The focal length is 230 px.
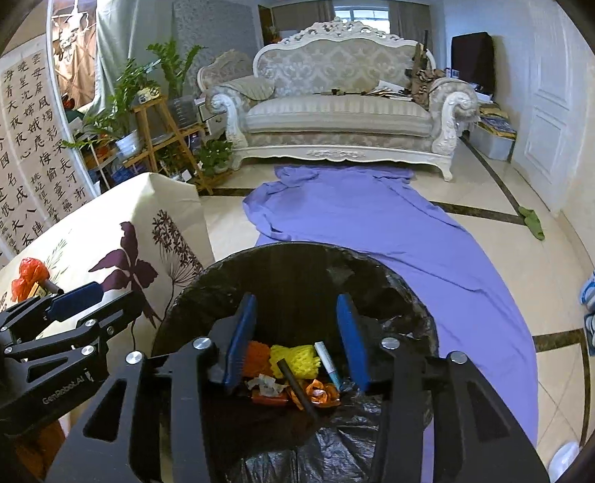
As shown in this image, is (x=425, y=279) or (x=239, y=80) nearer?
(x=425, y=279)

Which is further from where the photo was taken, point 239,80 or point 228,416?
point 239,80

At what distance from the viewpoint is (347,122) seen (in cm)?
128.8

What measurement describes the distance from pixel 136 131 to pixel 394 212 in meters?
1.542

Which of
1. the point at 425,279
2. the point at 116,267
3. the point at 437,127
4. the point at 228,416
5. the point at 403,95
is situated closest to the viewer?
the point at 116,267

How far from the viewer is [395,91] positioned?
135.5cm

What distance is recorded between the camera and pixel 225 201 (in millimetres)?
1440

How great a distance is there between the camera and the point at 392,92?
1.318 metres

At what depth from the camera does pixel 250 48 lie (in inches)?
126.84

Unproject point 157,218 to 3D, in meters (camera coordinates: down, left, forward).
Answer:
(-0.036, 0.216, 0.317)

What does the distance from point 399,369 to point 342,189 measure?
1.350m

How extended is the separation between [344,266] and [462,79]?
348.0 cm

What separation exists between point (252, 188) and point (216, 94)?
2.564ft

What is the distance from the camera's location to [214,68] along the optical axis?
8.054 ft

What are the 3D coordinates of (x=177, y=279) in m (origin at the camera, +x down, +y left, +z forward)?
(0.060, 0.191, 0.334)

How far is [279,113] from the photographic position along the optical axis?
137.0 cm

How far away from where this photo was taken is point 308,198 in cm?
132.1
